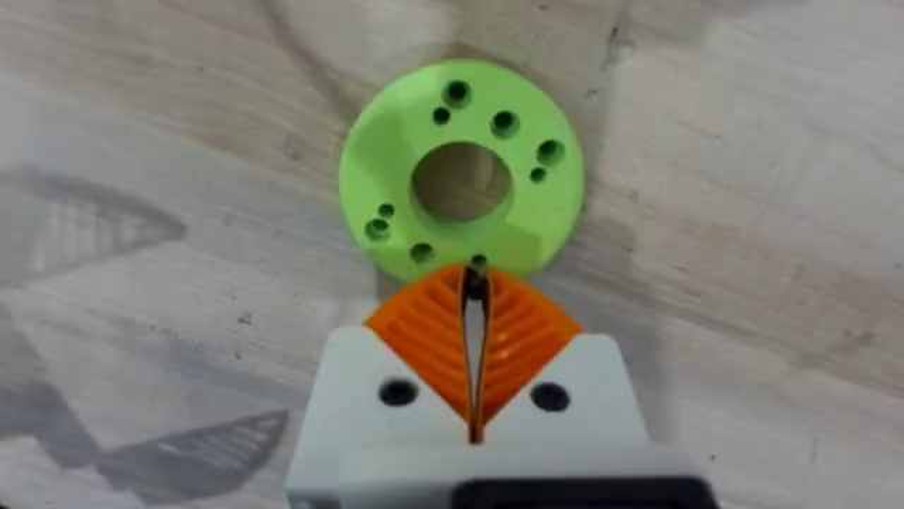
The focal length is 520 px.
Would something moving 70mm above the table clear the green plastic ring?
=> yes
